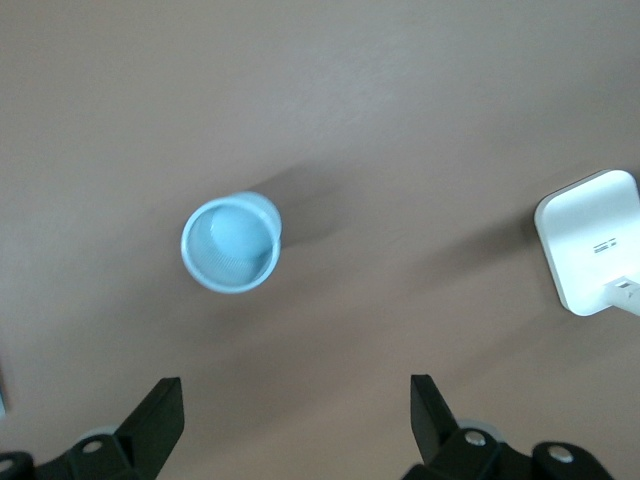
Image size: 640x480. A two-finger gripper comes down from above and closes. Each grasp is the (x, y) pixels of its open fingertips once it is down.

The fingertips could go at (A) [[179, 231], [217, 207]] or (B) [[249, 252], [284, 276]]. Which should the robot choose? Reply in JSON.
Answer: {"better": "B", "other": "finger_hits_object"}

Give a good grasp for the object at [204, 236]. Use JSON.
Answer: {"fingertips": [[234, 250], [240, 187]]}

